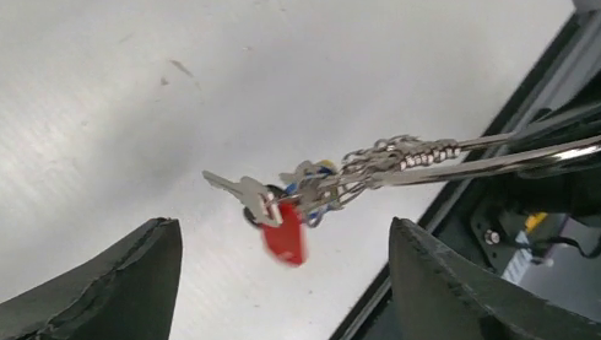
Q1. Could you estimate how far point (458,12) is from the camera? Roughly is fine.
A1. Approximately 53 centimetres

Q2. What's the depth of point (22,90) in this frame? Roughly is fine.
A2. Approximately 30 centimetres

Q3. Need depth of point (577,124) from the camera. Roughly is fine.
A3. Approximately 18 centimetres

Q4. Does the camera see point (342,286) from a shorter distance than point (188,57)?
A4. No

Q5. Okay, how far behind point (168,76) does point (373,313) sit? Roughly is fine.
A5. Approximately 10 centimetres

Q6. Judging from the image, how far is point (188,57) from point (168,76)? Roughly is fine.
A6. Approximately 2 centimetres

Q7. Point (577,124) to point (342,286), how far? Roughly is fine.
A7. Approximately 28 centimetres

